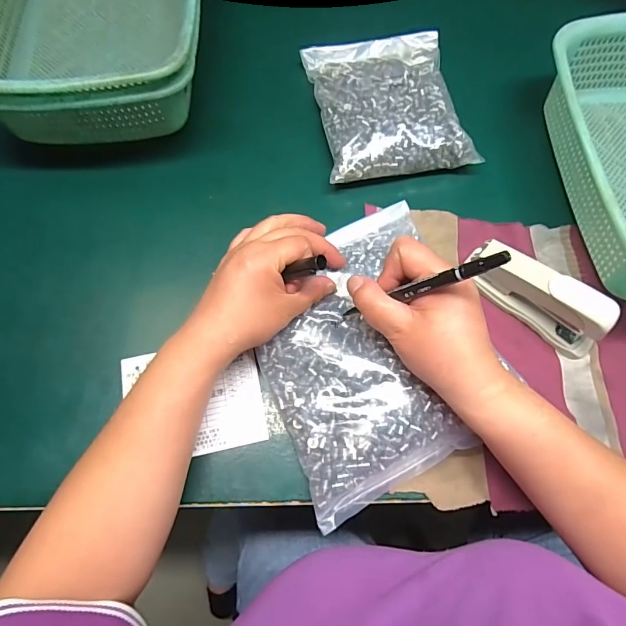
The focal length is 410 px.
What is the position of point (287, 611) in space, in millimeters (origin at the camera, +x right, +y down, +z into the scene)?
(-15, 177, 243)

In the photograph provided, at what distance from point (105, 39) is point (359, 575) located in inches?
21.91

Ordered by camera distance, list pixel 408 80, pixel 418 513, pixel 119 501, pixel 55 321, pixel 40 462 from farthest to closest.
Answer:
pixel 418 513 → pixel 408 80 → pixel 55 321 → pixel 40 462 → pixel 119 501

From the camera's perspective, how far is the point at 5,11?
0.41 meters

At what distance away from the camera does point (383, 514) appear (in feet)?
3.04

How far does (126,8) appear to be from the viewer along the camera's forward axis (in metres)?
0.45

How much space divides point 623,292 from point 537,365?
3.79 inches

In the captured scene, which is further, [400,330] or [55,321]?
[55,321]

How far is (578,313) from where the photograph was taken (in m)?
0.32

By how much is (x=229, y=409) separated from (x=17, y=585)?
16.1cm

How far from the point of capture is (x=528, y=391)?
0.859 ft

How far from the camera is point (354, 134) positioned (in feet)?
1.28

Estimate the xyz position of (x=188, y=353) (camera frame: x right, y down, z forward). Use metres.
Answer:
(-0.085, 0.027, 0.278)

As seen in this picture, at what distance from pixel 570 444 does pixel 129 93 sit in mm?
410

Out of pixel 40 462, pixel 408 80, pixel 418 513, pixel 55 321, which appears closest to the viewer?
pixel 40 462

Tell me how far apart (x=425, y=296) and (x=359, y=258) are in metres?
0.10

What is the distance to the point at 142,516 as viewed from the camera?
0.26 m

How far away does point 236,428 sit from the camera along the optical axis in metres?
0.33

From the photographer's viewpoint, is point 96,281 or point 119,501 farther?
point 96,281

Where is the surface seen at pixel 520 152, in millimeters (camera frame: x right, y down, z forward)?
(213, -165, 420)

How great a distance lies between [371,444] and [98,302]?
0.27 m

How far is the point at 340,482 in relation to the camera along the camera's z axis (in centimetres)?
28.8

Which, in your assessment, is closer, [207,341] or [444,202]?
[207,341]
